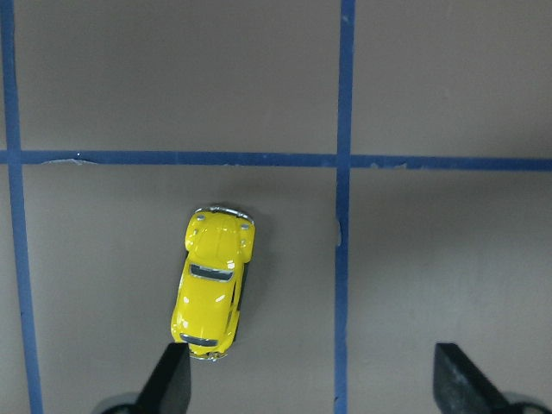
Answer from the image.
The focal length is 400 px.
[INFO] gripper opening for the car @ column 219, row 239 (inches): 1.7
[INFO] object length the car @ column 219, row 239 (inches): 4.2
[INFO] range to the car @ column 219, row 239 (inches): 10.5
